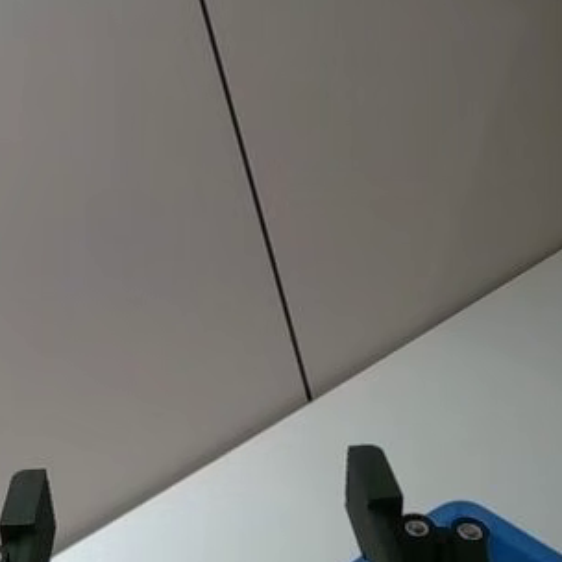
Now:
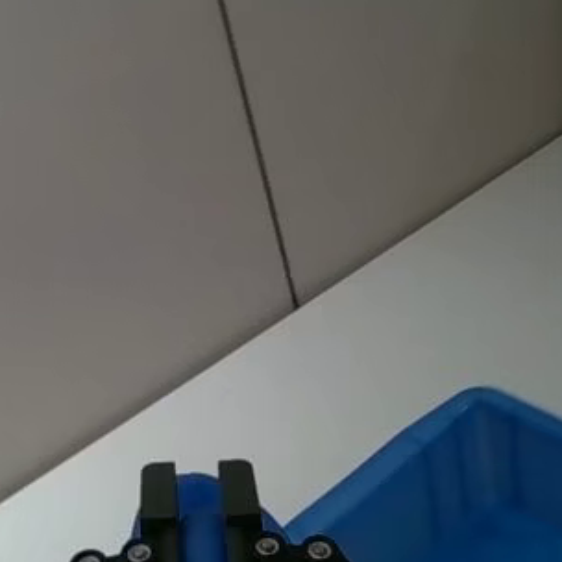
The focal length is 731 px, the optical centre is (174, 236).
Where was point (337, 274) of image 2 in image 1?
[353, 367]
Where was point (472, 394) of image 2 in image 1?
[455, 509]
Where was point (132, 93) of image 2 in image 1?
[141, 190]
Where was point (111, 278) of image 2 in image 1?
[117, 367]
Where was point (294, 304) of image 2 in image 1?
[307, 396]
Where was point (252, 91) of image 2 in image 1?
[262, 187]
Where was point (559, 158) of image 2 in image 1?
out of view
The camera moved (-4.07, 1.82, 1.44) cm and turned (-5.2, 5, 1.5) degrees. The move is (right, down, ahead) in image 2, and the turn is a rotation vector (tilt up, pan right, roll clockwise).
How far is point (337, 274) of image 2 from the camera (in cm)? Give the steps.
Same point in image 1: (353, 367)
Lens distortion: small
With the camera's turn undone = (353, 367) rotated by (5.2, -5, -1.5) degrees = (287, 294)
Shift in x = 287 - 337 = -50 px
Pixels from centre = 287 - 174 = 113 px
Depth = (focal length × move right - pixels from centre × move ahead) / shift = (731 × (-4.07) - 113 × 1.44) / (-50) = (-2975.17 - 162.72) / (-50) = -3137.89 / (-50) = 62.8 cm
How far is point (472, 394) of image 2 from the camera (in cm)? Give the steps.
Same point in image 1: (455, 509)
Lens distortion: small
With the camera's turn undone = (455, 509) rotated by (5.2, -5, -1.5) degrees = (383, 423)
Shift in x = 383 - 472 = -89 px
Pixels from centre = 383 - 174 = 209 px
Depth = (focal length × move right - pixels from centre × move ahead) / shift = (731 × (-4.07) - 209 × 1.44) / (-89) = (-2975.17 - 300.96) / (-89) = -3276.13 / (-89) = 36.8 cm
